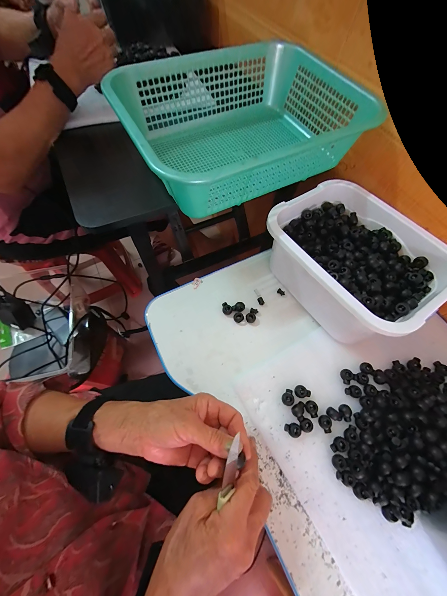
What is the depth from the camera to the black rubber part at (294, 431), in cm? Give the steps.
Opposite edges: (284, 430), (301, 430)
Actual span across the line of sight ≈ 2.4 cm
Span in the image = 301 − 284 = 17 px
Focal length ≈ 230 px
Depth = focal length × actual span ÷ span in the image = 230 × 2.4 ÷ 17 = 32.5 cm
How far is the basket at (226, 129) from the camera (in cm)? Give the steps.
Opposite edges: (150, 169), (364, 88)
Actual span across the line of sight ≈ 40.8 cm
Span in the image = √((364 − 150)² + (169 − 88)²) = 229 px
Depth = focal length × actual span ÷ span in the image = 230 × 40.8 ÷ 229 = 41.0 cm
